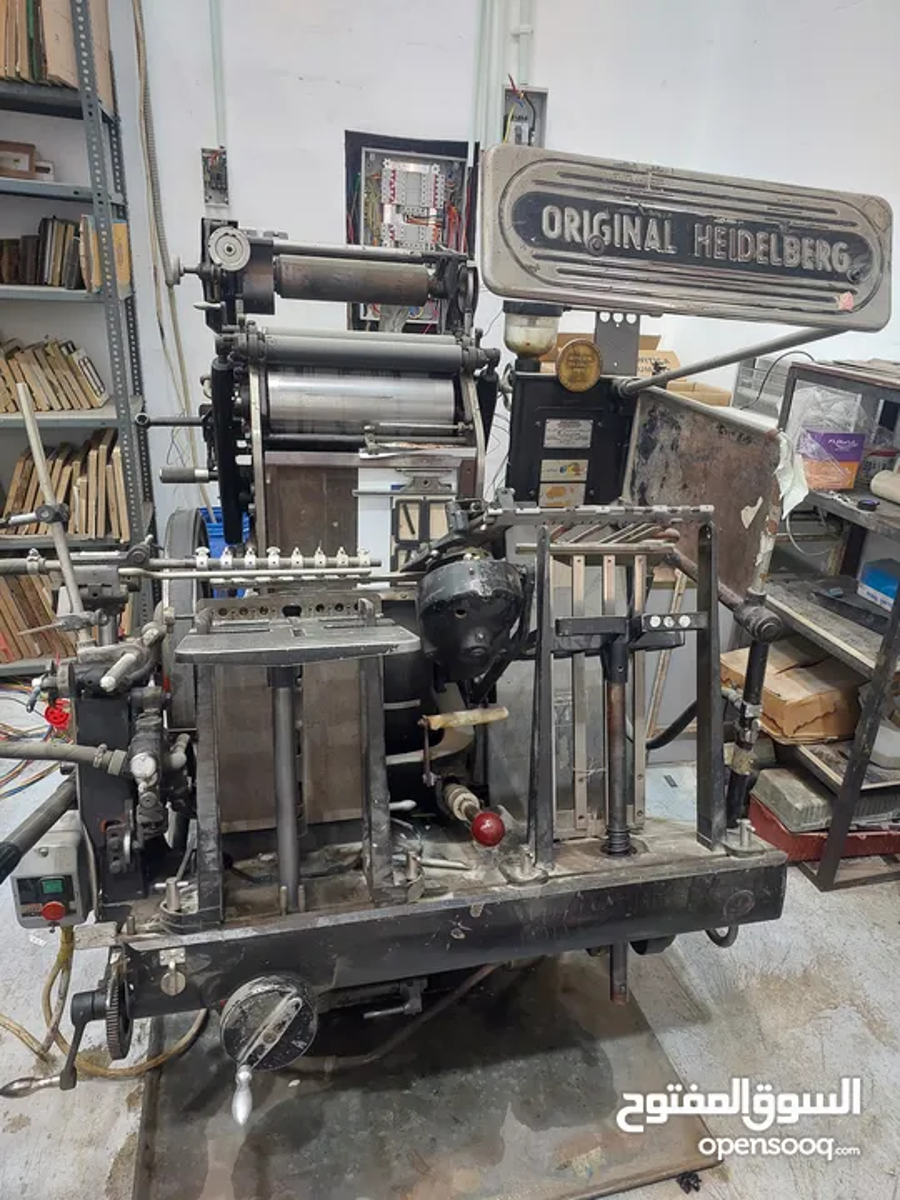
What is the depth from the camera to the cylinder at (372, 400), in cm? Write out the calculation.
Edge pixels: (266, 403), (455, 407)
True size across the line of sight ≈ 36.2 cm
Size in the image = √((455 - 266)² + (407 - 403)²) = 189 px
Focal length ≈ 800 px
Depth = focal length × true size / size in the image = 800 × 36.2 / 189 = 153.2 cm
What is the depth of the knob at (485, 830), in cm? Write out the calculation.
Edge pixels: (488, 808), (488, 848)
True size across the line of sight ≈ 6.1 cm
Size in the image = 848 - 808 = 40 px
Depth = focal length × true size / size in the image = 800 × 6.1 / 40 = 122.0 cm
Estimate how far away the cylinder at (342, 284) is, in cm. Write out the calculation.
Edge pixels: (274, 276), (429, 286)
True size across the line of sight ≈ 31.1 cm
Size in the image = √((429 - 274)² + (286 - 276)²) = 155 px
Depth = focal length × true size / size in the image = 800 × 31.1 / 155 = 160.5 cm
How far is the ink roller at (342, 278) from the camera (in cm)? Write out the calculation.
Edge pixels: (274, 276), (429, 286)
True size across the line of sight ≈ 31.1 cm
Size in the image = √((429 - 274)² + (286 - 276)²) = 155 px
Depth = focal length × true size / size in the image = 800 × 31.1 / 155 = 160.5 cm
